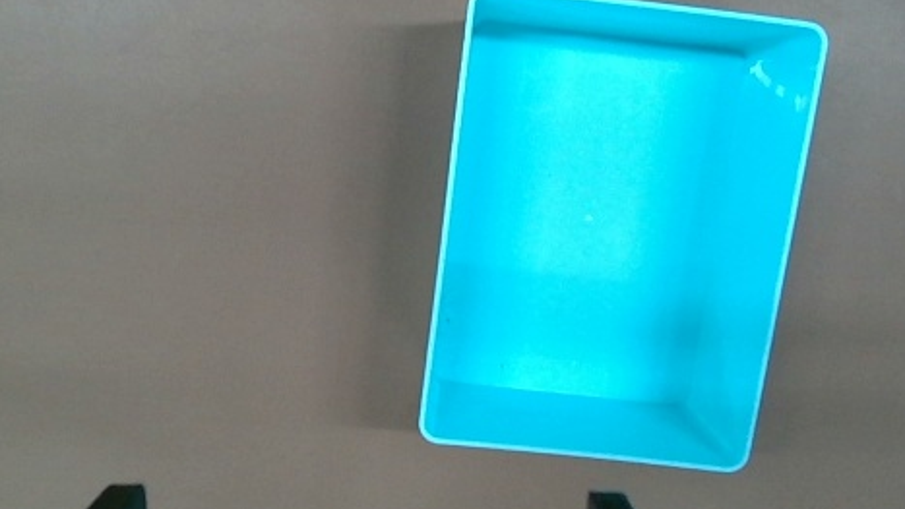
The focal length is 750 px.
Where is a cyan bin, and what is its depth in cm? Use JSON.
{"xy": [615, 208], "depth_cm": 61.5}
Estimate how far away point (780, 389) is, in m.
0.639
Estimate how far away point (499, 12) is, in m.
0.559
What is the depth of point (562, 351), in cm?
63.5
